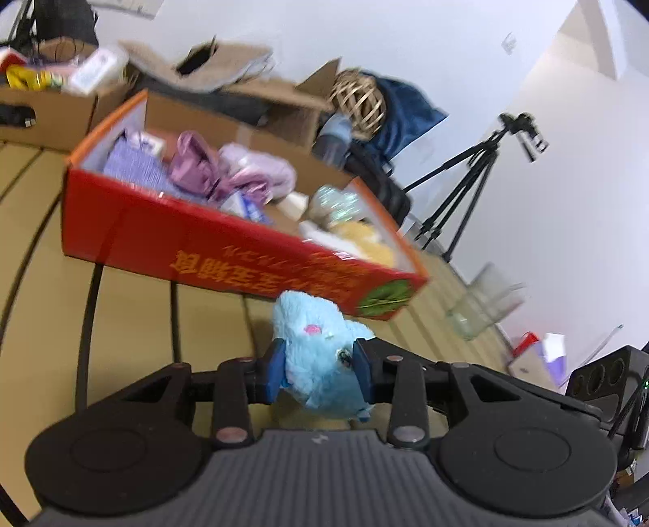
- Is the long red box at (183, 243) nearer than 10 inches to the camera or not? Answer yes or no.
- yes
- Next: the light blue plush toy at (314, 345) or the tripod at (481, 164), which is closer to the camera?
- the light blue plush toy
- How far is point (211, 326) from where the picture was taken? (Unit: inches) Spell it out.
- eight inches
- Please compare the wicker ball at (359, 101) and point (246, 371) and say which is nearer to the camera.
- point (246, 371)
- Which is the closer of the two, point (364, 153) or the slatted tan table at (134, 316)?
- the slatted tan table at (134, 316)
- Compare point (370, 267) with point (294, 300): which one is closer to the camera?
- point (294, 300)
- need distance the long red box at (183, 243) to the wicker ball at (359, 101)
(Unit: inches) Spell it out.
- thirty inches
